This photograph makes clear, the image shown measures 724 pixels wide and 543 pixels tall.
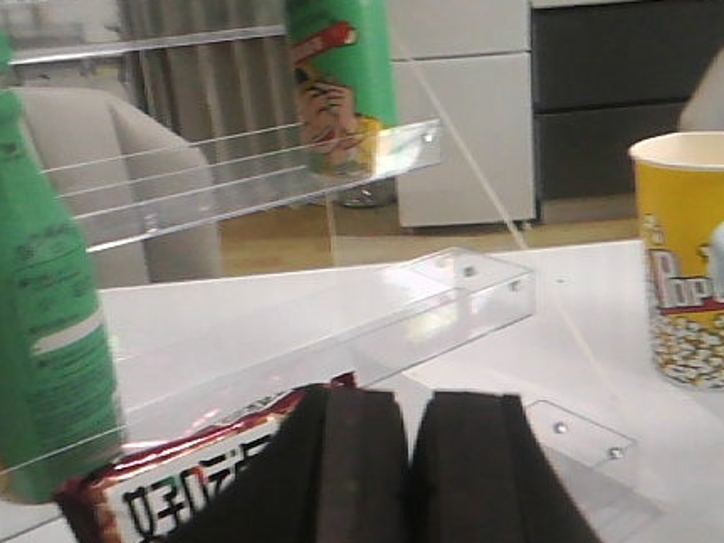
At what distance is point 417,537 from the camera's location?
85 millimetres

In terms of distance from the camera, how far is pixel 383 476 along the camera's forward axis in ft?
0.31

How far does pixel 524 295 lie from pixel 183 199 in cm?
22.4

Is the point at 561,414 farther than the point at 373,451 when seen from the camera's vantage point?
Yes

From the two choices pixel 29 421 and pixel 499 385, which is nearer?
pixel 29 421

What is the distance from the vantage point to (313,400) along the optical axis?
0.11 metres

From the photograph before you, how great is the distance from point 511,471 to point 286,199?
42.1 centimetres

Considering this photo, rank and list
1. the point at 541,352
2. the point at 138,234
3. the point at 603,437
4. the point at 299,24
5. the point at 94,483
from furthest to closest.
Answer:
1. the point at 541,352
2. the point at 603,437
3. the point at 299,24
4. the point at 138,234
5. the point at 94,483

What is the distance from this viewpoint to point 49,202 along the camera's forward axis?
14.12 inches

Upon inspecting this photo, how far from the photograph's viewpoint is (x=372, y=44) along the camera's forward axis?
50.5 cm

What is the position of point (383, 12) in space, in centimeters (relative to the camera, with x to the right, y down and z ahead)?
(1.4, -16.0, 51.0)

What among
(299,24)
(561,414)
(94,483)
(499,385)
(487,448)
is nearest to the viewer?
(487,448)

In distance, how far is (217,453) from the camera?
0.36m

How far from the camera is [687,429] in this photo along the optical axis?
56.4 centimetres

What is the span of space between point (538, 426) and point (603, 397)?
0.07 metres

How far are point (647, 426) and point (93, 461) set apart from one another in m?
0.38

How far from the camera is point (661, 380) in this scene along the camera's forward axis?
24.83 inches

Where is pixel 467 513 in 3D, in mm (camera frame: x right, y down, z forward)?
(11, 25, 84)

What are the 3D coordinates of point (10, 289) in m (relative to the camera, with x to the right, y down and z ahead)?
(-0.142, 0.007, 0.346)

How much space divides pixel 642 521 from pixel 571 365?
0.21m

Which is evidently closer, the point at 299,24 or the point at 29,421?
the point at 29,421

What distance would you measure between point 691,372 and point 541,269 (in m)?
0.29

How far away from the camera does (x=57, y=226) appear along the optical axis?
35.8 cm
